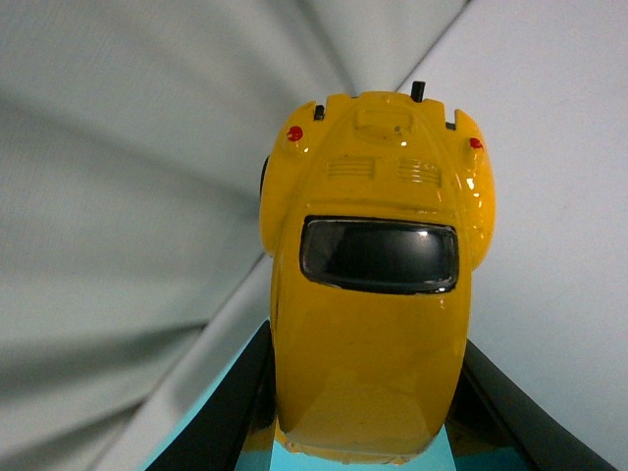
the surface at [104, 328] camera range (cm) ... 26
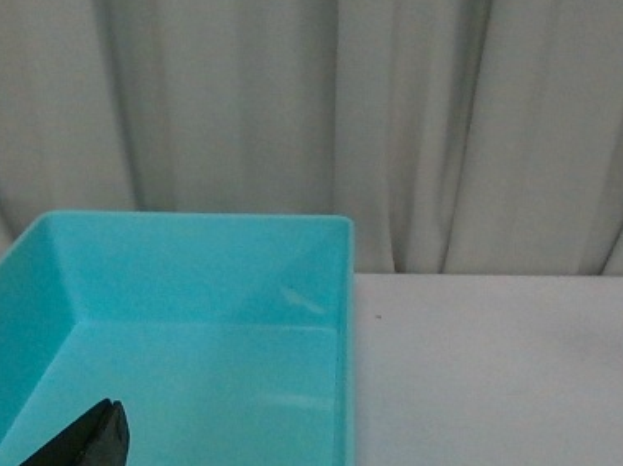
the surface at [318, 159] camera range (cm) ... 57
